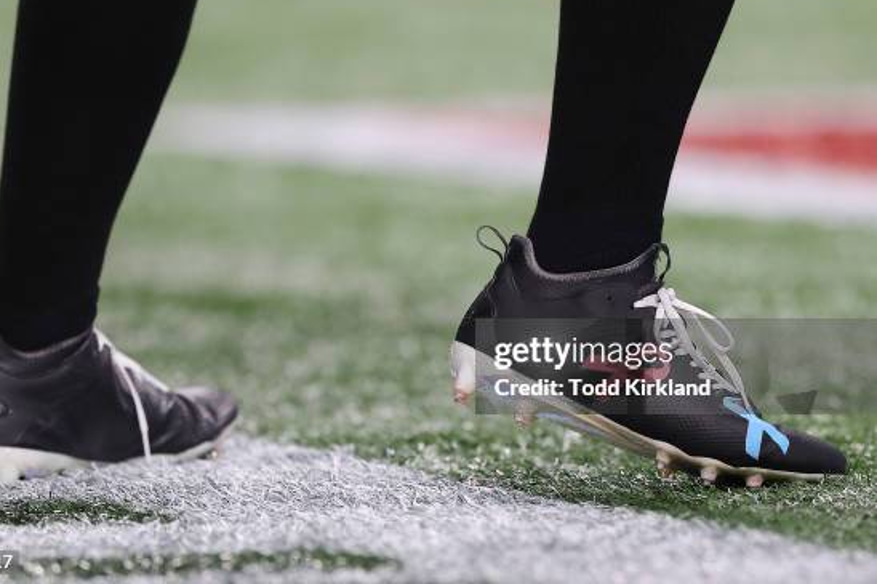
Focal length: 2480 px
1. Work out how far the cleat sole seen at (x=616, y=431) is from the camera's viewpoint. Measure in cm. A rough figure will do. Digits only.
179
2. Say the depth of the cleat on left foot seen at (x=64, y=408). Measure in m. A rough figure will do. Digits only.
1.91
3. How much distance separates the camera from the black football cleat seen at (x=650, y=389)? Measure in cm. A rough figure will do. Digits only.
180
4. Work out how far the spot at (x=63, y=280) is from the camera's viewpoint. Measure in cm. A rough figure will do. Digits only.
188
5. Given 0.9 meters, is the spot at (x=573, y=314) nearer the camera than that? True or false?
false
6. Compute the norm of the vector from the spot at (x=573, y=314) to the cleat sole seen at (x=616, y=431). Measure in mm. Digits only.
93
